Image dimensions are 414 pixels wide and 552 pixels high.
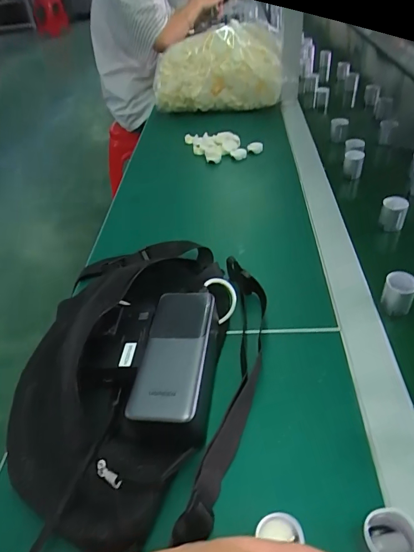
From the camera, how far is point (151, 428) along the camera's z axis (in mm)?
324

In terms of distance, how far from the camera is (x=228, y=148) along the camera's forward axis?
2.319ft

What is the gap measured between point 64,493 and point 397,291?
1.148 feet

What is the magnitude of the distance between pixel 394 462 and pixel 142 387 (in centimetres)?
19.8

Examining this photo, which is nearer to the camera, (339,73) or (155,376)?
(155,376)

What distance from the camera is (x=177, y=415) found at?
28.8 centimetres

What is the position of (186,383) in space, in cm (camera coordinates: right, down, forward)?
(-1.6, 8.2, 30.4)

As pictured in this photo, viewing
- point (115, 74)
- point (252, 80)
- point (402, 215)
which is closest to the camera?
point (402, 215)

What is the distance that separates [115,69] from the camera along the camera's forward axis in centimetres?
130.3

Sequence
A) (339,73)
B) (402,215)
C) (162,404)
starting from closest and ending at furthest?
(162,404)
(402,215)
(339,73)

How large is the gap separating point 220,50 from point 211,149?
261 mm

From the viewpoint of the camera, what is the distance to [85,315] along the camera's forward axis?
383 millimetres

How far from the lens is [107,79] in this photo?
4.160 ft

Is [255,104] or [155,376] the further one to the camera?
[255,104]

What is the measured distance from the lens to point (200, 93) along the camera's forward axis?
0.853m

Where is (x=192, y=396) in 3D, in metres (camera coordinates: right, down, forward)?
(-0.011, 0.091, 0.298)

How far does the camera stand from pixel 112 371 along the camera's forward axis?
34.7cm

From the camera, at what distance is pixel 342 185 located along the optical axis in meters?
0.650

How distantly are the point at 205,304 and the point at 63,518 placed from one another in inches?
7.73

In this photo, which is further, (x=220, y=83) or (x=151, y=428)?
(x=220, y=83)

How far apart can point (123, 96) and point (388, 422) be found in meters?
1.318

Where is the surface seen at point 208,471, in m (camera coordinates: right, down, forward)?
(0.001, 0.142, 0.288)

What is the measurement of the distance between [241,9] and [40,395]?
2.027m
